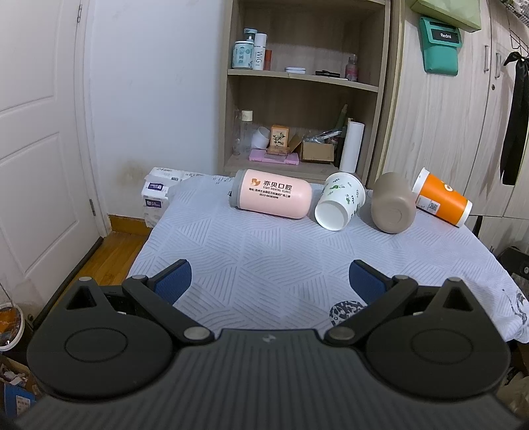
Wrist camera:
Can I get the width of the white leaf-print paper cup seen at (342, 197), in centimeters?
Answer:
6.0 centimetres
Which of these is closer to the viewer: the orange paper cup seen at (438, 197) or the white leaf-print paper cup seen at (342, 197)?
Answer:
the white leaf-print paper cup
